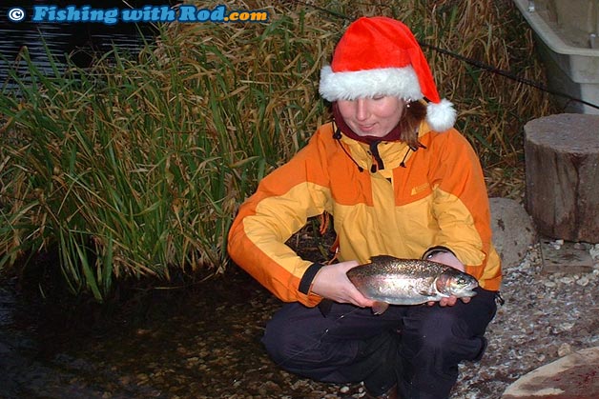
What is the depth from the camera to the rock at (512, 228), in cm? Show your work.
Opposite edges: (503, 197), (510, 267)
Real span across the view ~ 34.6 cm
Apparent span = sqrt((510 - 503)**2 + (267 - 197)**2) = 70 px
Focal length ~ 830 px
Distance = focal length * real span / apparent span = 830 * 34.6 / 70 = 410.3 cm
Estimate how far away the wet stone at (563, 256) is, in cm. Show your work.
Opposite edges: (540, 256), (592, 258)
Real span across the view ~ 24.5 cm
Apparent span = sqrt((592 - 540)**2 + (258 - 256)**2) = 52 px
Distance = focal length * real span / apparent span = 830 * 24.5 / 52 = 391.1 cm
